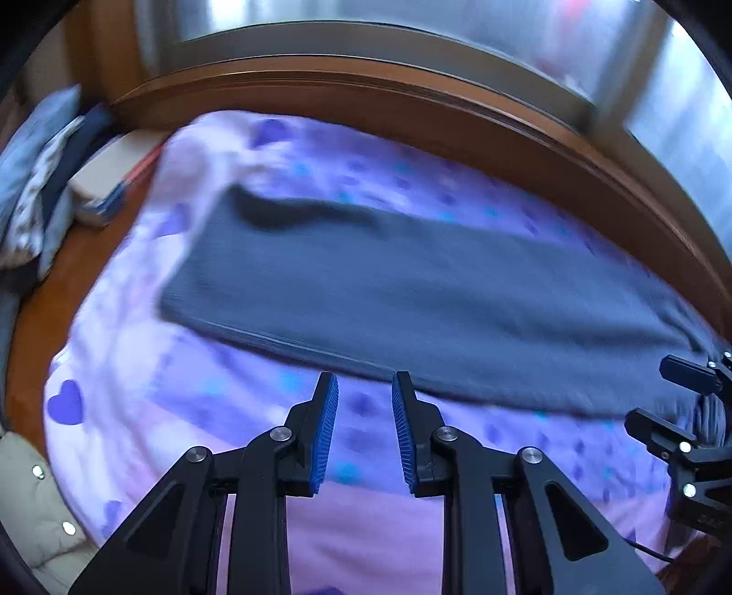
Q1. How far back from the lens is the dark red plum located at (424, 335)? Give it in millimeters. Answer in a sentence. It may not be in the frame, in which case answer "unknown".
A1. unknown

Q2. Let me check the distance from the purple heart-print sheet located at (137, 389) to the spot at (403, 217). Give it in millimeters. Answer in a sentence. It may not be in the frame, in which case answer "unknown".
A2. That's roughly 243 mm.

Q3. Depth reading at the grey garment located at (411, 293)? Give it in millimeters. Tell me briefly. It may not be in the frame, in which case answer "unknown".
A3. Roughly 191 mm from the viewpoint.

